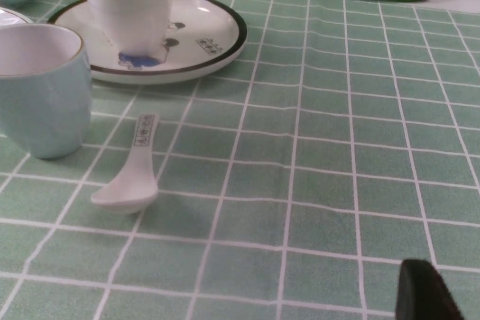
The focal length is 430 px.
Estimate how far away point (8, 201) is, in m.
0.279
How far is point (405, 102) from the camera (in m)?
0.409
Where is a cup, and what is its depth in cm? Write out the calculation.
Location: (43, 44)
Edges: (41, 23), (41, 158)
Apparent size = 158 - 23 = 135 px
True size: about 9.3 cm
Depth = focal length * true size / apparent size = 430 * 9.3 / 135 = 29.6 cm
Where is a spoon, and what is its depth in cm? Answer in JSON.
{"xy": [130, 193], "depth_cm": 27.1}
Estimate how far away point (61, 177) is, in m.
0.298
